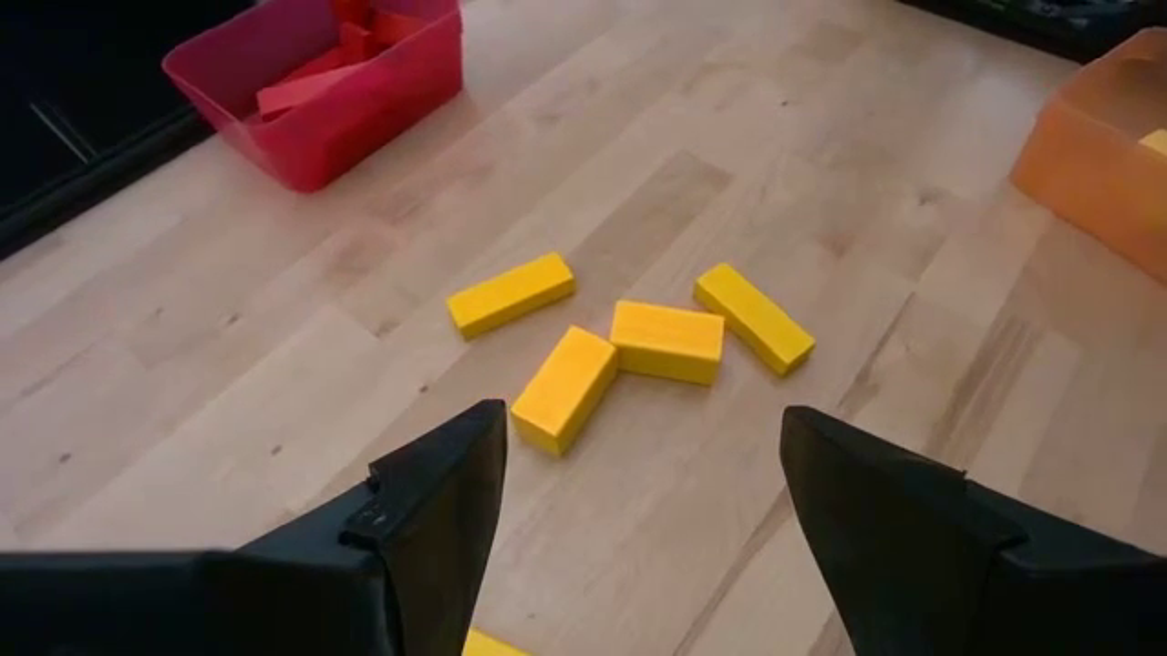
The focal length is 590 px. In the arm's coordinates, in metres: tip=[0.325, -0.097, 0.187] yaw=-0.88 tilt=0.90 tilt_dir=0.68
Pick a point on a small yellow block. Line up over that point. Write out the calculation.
Small yellow block: pixel (666, 338)
Where the gripper would land: (607, 592)
Offset right in the picture ≈ 0.034 m
Offset up in the picture ≈ 0.123 m
Picture right, in the arm's axes = (cos(yaw), sin(yaw)) = (cos(-0.88), sin(-0.88)) = (0.637, -0.771)
Picture up, in the arm's axes = (-sin(yaw), cos(yaw)) = (0.771, 0.637)
Move = offset right × picture right + offset up × picture up = 0.034 × (0.637, -0.771) + 0.123 × (0.771, 0.637) = (0.116, 0.052) m
Goal = tip + move = (0.325, -0.097) + (0.116, 0.052) = (0.441, -0.045) m
Length of the move = √(0.116² + 0.052²) = 0.127 m
Already lined up (within 0.02 m)? 0.127 ≥ 0.02, so no
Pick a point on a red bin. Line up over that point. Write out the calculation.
Red bin: pixel (305, 146)
Where the gripper would land: (607, 592)
Offset right in the picture ≈ -0.199 m
Offset up in the picture ≈ 0.274 m
Picture right, in the arm's axes = (cos(yaw), sin(yaw)) = (cos(-0.88), sin(-0.88)) = (0.637, -0.771)
Picture up, in the arm's axes = (-sin(yaw), cos(yaw)) = (0.771, 0.637)
Move = offset right × picture right + offset up × picture up = -0.199 × (0.637, -0.771) + 0.274 × (0.771, 0.637) = (0.084, 0.328) m
Goal = tip + move = (0.325, -0.097) + (0.084, 0.328) = (0.409, 0.231) m
Length of the move = √(0.084² + 0.328²) = 0.339 m
Already lined up (within 0.02 m)? 0.339 ≥ 0.02, so no
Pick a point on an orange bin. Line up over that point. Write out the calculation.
Orange bin: pixel (1091, 163)
Where the gripper would land: (607, 592)
Offset right in the picture ≈ 0.304 m
Offset up in the picture ≈ 0.237 m
Picture right, in the arm's axes = (cos(yaw), sin(yaw)) = (cos(-0.88), sin(-0.88)) = (0.637, -0.771)
Picture up, in the arm's axes = (-sin(yaw), cos(yaw)) = (0.771, 0.637)
Move = offset right × picture right + offset up × picture up = 0.304 × (0.637, -0.771) + 0.237 × (0.771, 0.637) = (0.376, -0.083) m
Goal = tip + move = (0.325, -0.097) + (0.376, -0.083) = (0.701, -0.180) m
Length of the move = √(0.376² + (-0.083)²) = 0.385 m
Already lined up (within 0.02 m)? 0.385 ≥ 0.02, so no
